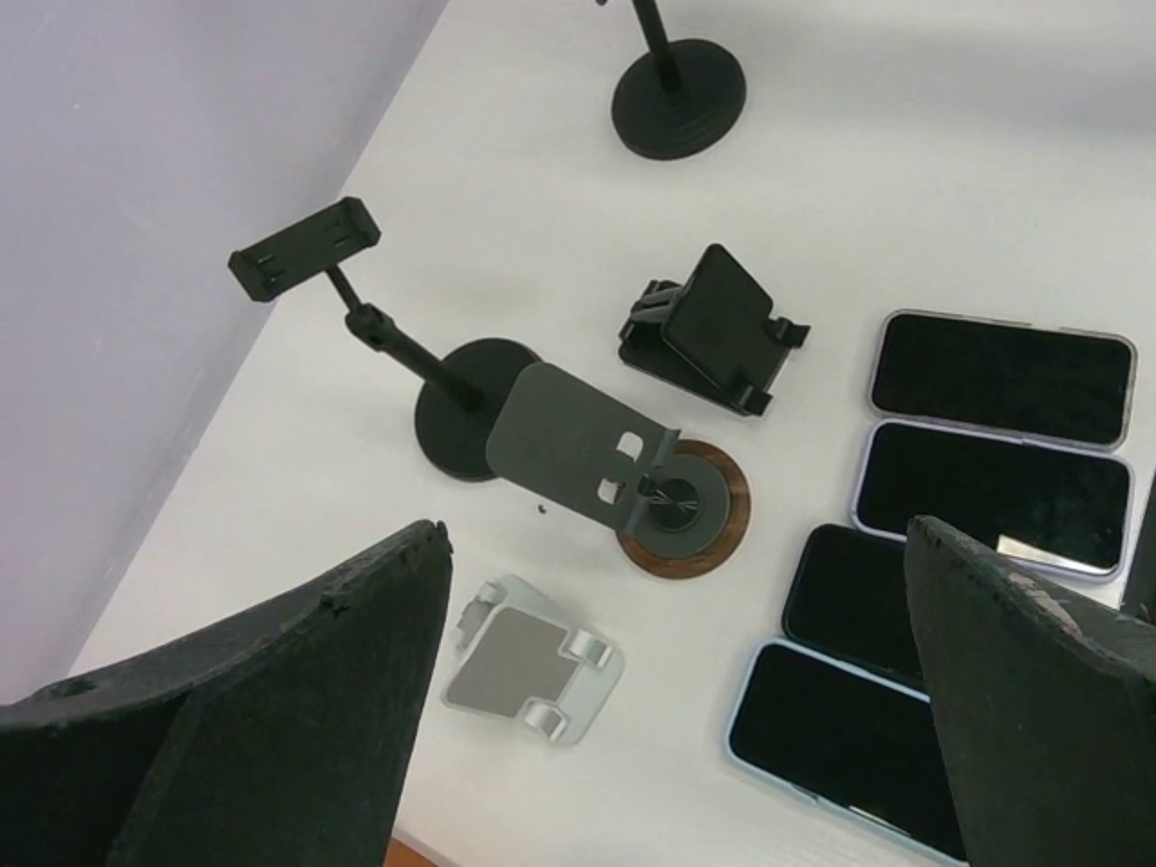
Is the 0.06 m opening of the gripper too small for the phone stand @ x=701, y=338?
1. Yes 2. No
1
What is the camera-frame offset (left/right, up/down, forward/back) of the phone stand @ x=701, y=338 relative to the black holder @ x=680, y=94?
1. 0.014 m to the right, 0.216 m down, 0.153 m back 2. 0.014 m to the right, 0.216 m up, 0.153 m back
1
